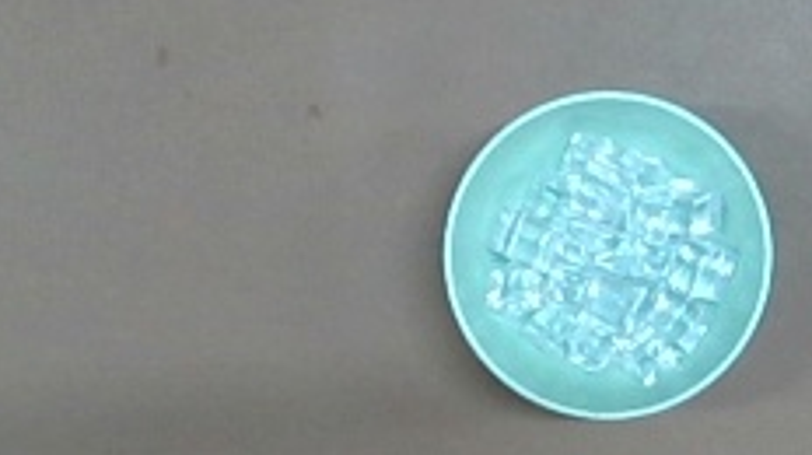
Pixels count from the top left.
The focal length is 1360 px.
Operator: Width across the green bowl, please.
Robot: Approximately 13.5 centimetres
